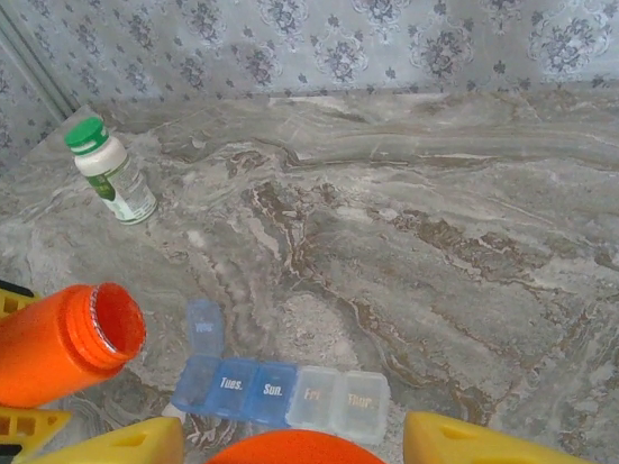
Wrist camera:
If a lamp at the camera lit two equally pale objects, which would get less light, the green cap at x=88, y=135 or the orange bottle at x=75, y=337?
the green cap
If something struck the orange bottle at x=75, y=337 on its left as seen in the photo, would the orange bottle at x=75, y=337 move toward the middle or the edge of the frame?
the middle
With pixel x increasing to the right, is the image centre's x minus the green cap at x=88, y=135's x-coordinate negative or positive?
positive
If the camera pans left, does the orange bottle at x=75, y=337 leave the frame earlier or later than whatever is at the centre right now?
later
If the image were displayed upside down on a monitor, which of the orange bottle at x=75, y=337 or the green cap at x=88, y=135 would a viewer see further down the screen?
the green cap
If a banner gradually covered the image from the top down, which of the orange bottle at x=75, y=337 or the green cap at x=88, y=135 would be hidden first?
the green cap
